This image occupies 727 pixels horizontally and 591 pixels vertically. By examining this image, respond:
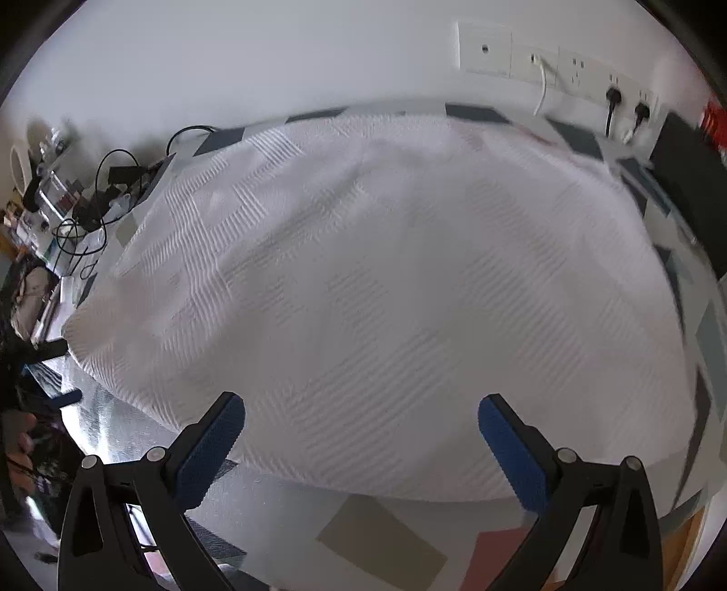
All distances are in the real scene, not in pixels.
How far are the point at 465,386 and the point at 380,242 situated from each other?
13.1 cm

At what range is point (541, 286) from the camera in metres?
0.18

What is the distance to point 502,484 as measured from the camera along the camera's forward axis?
0.422 feet

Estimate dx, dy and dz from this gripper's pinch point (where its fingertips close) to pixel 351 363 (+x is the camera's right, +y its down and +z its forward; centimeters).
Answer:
(-0.8, -0.2, 5.5)

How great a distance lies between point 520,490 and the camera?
2.51 inches

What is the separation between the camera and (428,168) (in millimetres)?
265

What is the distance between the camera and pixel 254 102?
1.144 ft

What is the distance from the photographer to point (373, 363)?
18.2 cm

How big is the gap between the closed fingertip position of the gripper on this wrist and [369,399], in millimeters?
44

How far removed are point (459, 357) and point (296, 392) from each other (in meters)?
0.11

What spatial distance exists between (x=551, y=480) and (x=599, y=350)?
0.534 feet

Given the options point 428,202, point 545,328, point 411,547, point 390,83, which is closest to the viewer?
point 411,547

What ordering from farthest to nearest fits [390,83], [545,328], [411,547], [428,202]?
[390,83] > [428,202] > [545,328] > [411,547]

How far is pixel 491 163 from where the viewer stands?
0.843 ft

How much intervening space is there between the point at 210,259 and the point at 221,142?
30.4 centimetres

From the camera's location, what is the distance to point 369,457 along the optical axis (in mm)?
149

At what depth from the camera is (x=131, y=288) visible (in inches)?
9.41

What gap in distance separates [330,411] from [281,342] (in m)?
0.06

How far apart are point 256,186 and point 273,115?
21.6 centimetres

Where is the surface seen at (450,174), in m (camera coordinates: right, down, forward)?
(0.091, -0.142, 0.255)

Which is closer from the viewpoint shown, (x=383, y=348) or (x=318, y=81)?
(x=383, y=348)

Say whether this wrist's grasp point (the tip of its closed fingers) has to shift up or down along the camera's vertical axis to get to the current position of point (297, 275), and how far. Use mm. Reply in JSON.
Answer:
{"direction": "up", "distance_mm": 65}

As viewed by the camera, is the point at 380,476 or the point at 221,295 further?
the point at 221,295

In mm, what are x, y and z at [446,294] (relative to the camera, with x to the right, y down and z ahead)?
(61, -12, 195)

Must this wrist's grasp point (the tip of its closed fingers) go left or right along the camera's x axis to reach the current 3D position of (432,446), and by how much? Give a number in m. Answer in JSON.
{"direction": "right", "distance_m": 0.040}

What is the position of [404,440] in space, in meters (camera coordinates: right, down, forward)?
(0.025, 0.077, 0.152)
